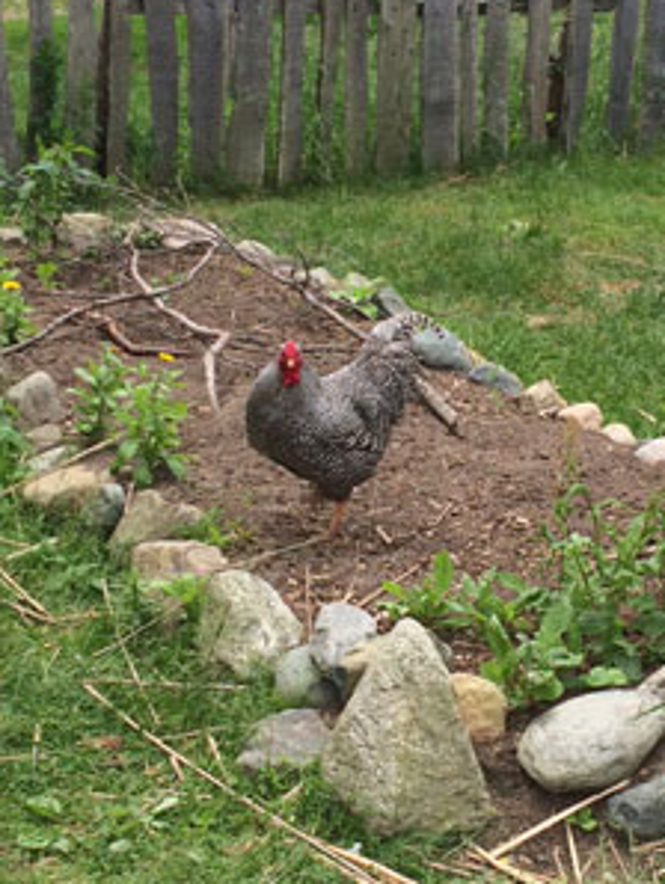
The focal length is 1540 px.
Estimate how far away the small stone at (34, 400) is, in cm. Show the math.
Edges: (24, 376), (52, 425)
True span: about 18.0 cm
Span in pixels = sqrt((52 - 24)^2 + (425 - 376)^2) = 56 px
Depth = focal length * true span / span in pixels = 1540 * 18.0 / 56 = 495.0 cm
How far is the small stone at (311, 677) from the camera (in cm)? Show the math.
Edges: (273, 688), (339, 688)
True span: about 15.6 cm
Span in pixels = 339 - 273 = 66 px
Depth = focal length * true span / span in pixels = 1540 * 15.6 / 66 = 364.0 cm
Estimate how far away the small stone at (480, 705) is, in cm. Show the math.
Edges: (468, 672), (489, 746)
True span: about 17.5 cm
Span in pixels = sqrt((489 - 468)^2 + (746 - 672)^2) = 77 px
Depth = focal length * true span / span in pixels = 1540 * 17.5 / 77 = 350.0 cm
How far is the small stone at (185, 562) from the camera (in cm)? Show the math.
Edges: (129, 564), (225, 557)
True span: about 25.6 cm
Span in pixels = sqrt((225 - 129)^2 + (564 - 557)^2) = 96 px
Depth = focal length * true span / span in pixels = 1540 * 25.6 / 96 = 410.7 cm
